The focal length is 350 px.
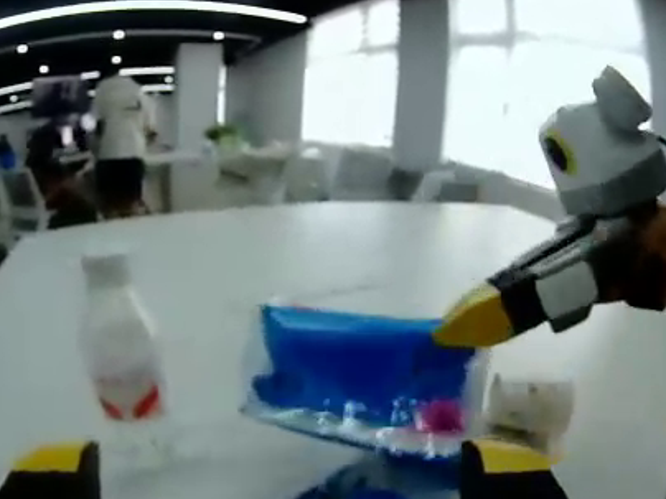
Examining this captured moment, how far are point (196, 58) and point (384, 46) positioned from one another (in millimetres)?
3130

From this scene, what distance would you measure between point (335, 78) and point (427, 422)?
13.987 ft

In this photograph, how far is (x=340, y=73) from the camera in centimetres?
378.6

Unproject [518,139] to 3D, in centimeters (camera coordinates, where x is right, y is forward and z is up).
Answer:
(139.4, 226.2, 84.9)

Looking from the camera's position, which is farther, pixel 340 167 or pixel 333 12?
pixel 333 12

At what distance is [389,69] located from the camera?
319.6cm

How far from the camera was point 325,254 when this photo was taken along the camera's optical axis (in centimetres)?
71.4

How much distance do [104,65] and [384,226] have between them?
18.817 feet

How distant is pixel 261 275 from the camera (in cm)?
57.7

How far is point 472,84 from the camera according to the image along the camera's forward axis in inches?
98.06

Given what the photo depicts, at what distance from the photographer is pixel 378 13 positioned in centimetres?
314.0

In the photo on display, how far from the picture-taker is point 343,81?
3764mm

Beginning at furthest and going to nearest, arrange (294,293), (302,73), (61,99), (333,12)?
(302,73) > (333,12) > (61,99) > (294,293)

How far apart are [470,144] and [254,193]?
1.869m

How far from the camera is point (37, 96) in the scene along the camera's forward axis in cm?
188.2

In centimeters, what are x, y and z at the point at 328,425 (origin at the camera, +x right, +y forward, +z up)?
(0.0, 17.8, -9.8)

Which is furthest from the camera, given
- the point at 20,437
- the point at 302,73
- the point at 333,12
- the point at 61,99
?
the point at 302,73

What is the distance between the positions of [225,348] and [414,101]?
3.124 meters

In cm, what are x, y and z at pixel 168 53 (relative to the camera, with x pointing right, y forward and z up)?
(-250.5, 468.2, 336.3)

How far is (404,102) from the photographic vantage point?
3074mm

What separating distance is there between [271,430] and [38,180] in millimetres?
2291

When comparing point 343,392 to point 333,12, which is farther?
point 333,12

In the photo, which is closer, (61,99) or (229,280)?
(229,280)
